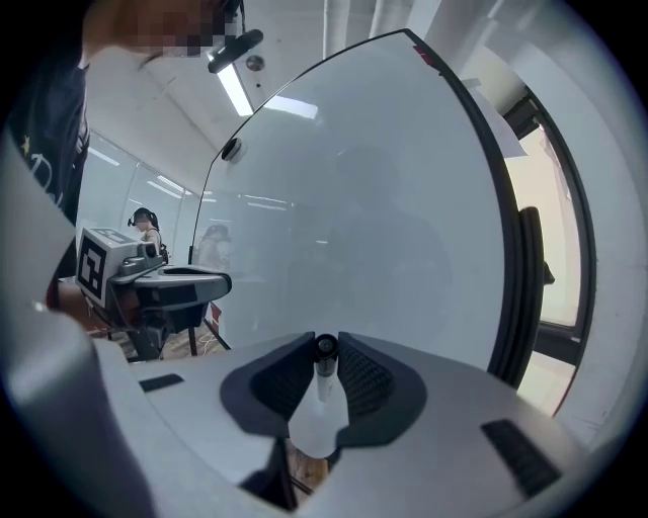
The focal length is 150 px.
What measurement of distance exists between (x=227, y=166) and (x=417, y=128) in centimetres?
71.6

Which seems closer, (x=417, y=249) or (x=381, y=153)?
(x=417, y=249)

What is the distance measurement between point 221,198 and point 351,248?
592mm

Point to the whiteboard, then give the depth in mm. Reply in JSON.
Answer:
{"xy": [354, 192], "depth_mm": 189}

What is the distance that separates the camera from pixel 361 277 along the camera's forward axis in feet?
0.57

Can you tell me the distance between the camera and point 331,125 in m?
0.22

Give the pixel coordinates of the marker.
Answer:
(322, 376)

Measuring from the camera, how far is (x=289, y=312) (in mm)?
238

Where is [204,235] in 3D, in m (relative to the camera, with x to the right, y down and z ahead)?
(-0.583, -0.111, 0.613)

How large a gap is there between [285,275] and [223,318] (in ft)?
1.04

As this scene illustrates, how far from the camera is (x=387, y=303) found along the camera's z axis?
0.15m

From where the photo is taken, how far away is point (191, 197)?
7.469 feet

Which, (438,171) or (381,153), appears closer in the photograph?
(438,171)

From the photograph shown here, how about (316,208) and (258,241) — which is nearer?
(316,208)

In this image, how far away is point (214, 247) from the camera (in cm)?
49.3

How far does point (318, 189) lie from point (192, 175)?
11.600ft

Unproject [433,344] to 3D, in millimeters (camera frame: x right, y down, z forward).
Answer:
(108, 86, 122)

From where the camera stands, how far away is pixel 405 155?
0.15m

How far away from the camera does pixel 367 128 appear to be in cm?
18.3
